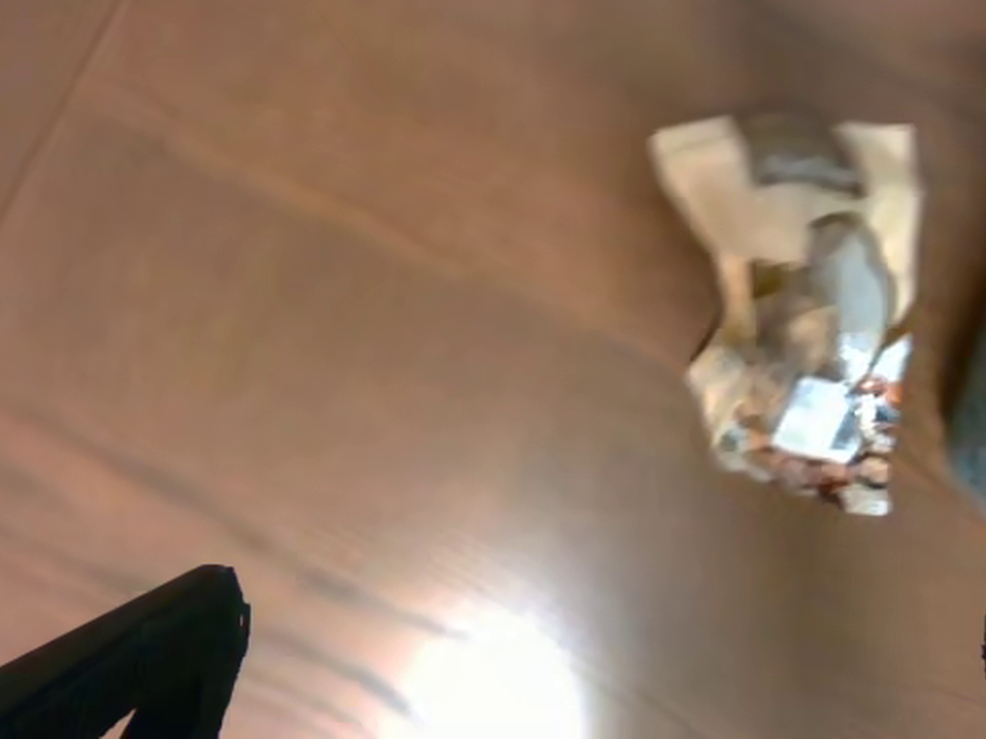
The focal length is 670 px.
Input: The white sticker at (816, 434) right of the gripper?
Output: yes
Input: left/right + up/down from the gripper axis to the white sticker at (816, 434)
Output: 5 inches right, 5 inches down
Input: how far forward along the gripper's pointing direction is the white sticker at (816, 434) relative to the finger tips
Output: around 9 inches
